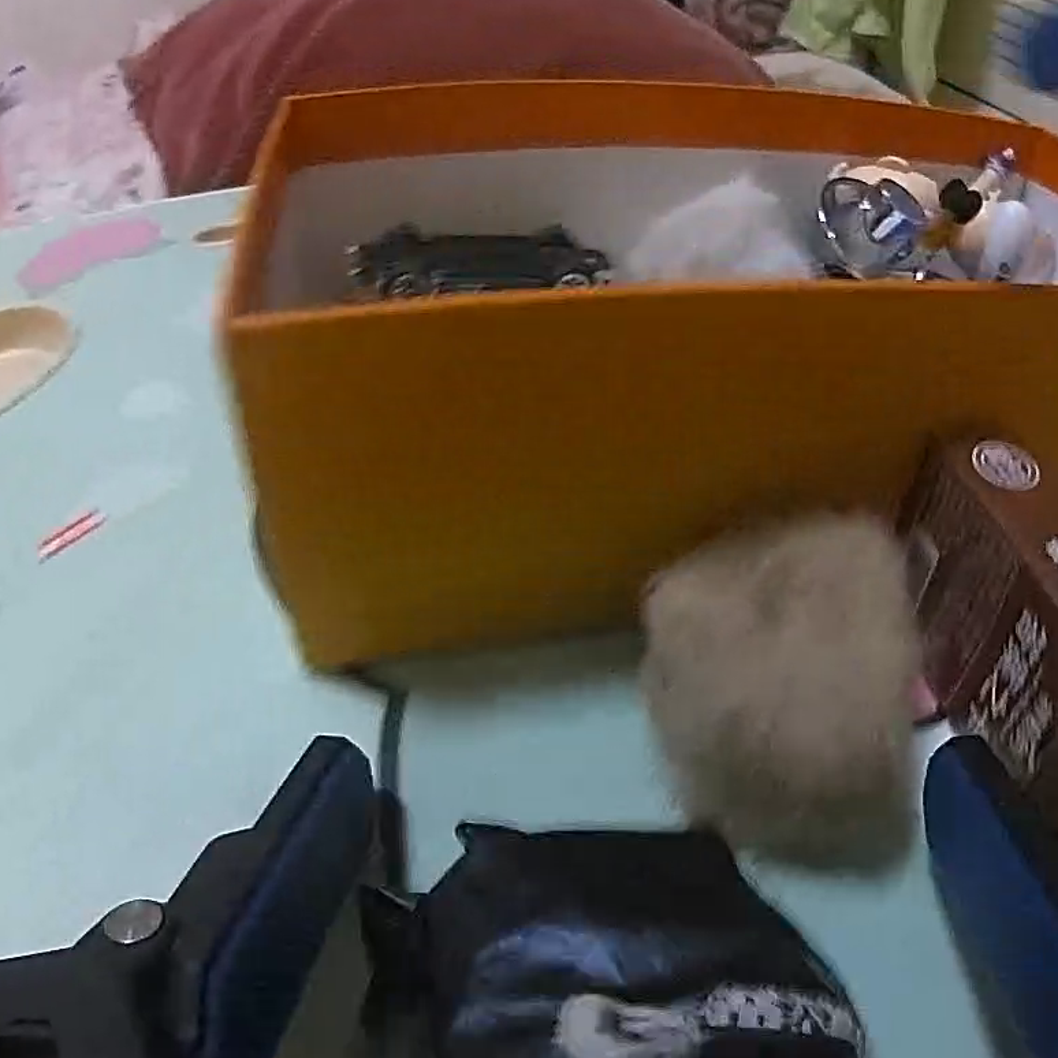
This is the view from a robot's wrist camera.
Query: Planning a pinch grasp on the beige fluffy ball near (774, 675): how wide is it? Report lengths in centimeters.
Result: 4.3 centimeters
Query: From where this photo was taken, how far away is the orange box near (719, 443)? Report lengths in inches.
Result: 5.3 inches
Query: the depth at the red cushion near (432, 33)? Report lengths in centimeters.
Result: 33.1 centimeters
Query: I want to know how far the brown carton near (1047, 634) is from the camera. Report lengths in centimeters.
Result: 11.8 centimeters
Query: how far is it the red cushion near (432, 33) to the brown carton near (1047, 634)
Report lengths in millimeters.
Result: 361 millimeters
